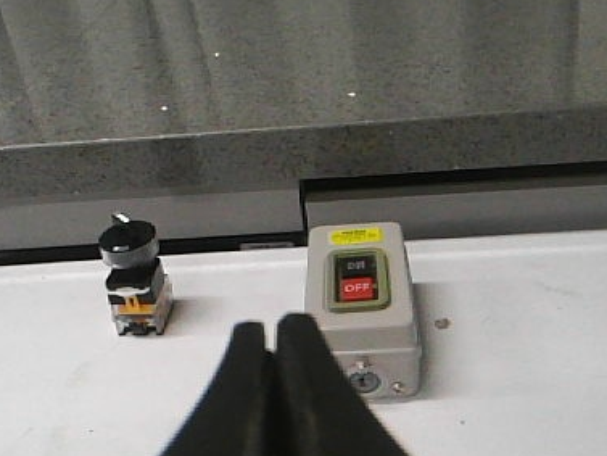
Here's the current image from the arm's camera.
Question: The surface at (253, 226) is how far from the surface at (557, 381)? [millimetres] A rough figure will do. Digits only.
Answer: 231

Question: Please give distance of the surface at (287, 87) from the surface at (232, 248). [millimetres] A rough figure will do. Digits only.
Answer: 124

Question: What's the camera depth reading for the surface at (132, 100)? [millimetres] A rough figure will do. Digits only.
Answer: 583

